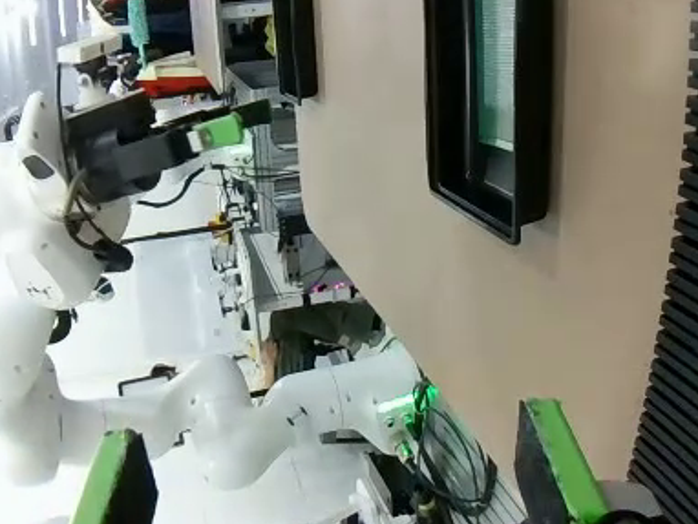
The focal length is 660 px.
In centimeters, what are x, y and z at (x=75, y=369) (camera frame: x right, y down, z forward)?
(-132.2, 52.3, 300.1)

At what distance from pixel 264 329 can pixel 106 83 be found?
2368mm

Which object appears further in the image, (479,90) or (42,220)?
(42,220)

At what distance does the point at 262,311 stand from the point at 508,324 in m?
2.374

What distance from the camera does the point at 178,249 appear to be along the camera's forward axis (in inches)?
115.31

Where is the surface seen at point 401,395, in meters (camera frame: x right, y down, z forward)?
(0.088, 0.226, 1.108)

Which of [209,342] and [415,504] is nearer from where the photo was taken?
[415,504]

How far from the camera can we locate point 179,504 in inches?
124.57

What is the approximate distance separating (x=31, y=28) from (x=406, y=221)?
243.47 inches

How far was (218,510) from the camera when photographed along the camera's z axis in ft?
10.359

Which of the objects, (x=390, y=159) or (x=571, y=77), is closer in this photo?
(x=571, y=77)

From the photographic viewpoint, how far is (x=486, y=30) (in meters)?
0.444

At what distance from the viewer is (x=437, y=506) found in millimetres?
1080

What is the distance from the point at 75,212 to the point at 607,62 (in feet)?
1.493

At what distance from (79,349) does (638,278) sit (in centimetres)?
306.8

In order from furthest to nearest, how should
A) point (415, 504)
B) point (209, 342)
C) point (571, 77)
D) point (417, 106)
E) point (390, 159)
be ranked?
1. point (209, 342)
2. point (415, 504)
3. point (390, 159)
4. point (417, 106)
5. point (571, 77)

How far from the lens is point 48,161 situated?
20.23 inches

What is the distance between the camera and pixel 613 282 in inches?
14.10

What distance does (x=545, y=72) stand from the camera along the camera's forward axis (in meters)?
0.378

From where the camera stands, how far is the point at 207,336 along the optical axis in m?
2.797

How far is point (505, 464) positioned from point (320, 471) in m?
3.069

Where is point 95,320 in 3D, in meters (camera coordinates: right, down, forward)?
(-1.213, 0.282, 3.018)

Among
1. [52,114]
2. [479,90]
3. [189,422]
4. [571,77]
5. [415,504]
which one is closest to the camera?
[571,77]
